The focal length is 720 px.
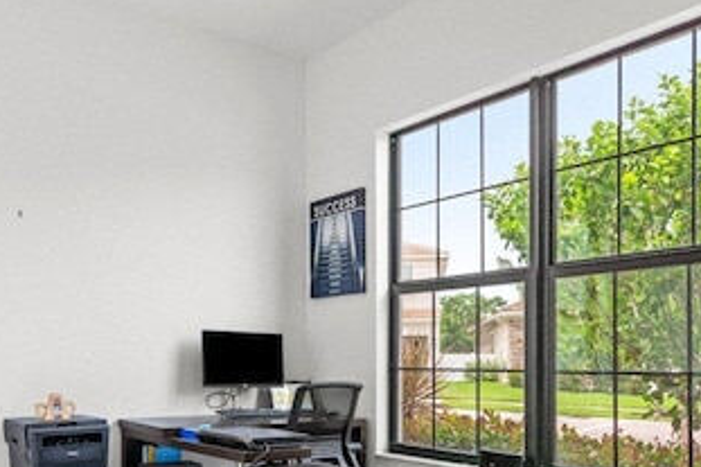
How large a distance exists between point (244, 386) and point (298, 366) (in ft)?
1.75

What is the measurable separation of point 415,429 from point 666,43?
221 cm

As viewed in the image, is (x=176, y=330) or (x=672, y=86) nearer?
(x=672, y=86)

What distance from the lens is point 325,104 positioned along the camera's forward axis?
4.86 meters

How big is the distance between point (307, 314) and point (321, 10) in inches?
72.9

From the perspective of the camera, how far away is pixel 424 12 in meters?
4.25

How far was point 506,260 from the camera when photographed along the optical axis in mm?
3824

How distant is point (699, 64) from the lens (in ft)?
10.8

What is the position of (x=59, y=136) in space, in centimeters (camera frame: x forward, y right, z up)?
(381, -158, 53)

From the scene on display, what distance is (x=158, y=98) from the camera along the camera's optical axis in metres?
4.27

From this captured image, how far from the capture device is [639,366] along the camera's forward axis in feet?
10.7

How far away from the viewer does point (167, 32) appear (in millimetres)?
4358

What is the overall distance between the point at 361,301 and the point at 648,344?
1.65 m

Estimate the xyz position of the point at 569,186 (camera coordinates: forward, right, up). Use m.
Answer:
(3.63, 0.98, 0.20)

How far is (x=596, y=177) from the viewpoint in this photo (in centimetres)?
354

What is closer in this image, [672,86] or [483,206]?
[672,86]

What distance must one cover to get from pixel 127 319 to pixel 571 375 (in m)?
2.30

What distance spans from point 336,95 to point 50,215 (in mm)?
1978

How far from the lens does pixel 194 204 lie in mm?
4348

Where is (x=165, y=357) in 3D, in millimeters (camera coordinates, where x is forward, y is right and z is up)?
(4054, -1073, -716)
